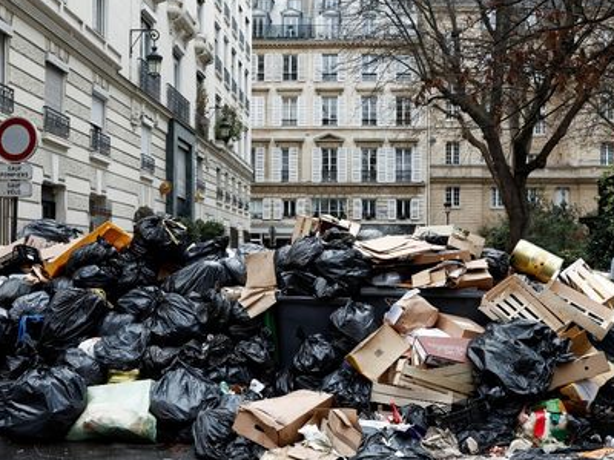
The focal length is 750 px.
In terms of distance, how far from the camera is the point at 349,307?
619cm

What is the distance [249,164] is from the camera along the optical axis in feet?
141

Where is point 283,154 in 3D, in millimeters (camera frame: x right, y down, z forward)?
(-1723, -5556, 54832)

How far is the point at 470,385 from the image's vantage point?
538 centimetres

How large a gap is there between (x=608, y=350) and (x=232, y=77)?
32311mm

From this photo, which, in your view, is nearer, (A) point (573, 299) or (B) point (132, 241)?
(A) point (573, 299)

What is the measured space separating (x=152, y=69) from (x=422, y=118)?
3136 centimetres

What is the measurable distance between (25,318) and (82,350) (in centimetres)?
71

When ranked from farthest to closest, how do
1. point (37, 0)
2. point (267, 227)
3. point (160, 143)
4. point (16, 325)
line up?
point (267, 227)
point (160, 143)
point (37, 0)
point (16, 325)

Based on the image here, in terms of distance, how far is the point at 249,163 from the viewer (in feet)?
142

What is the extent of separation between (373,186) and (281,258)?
47.2 meters

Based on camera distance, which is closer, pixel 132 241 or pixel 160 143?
pixel 132 241

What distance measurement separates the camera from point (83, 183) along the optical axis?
17.4m

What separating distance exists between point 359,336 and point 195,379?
1343 mm

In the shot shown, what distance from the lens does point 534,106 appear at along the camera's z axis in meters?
14.3

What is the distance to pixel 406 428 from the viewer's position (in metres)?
5.02

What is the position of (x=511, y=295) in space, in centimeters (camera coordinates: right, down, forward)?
(170, 54, 613)

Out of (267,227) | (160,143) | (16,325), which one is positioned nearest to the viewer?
(16,325)

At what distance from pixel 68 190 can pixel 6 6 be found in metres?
4.16

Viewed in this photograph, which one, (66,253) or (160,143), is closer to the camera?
(66,253)

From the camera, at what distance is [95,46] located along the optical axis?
58.5 ft

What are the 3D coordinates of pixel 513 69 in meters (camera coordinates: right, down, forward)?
(1.86, -1.44, 6.67)

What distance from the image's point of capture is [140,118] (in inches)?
849
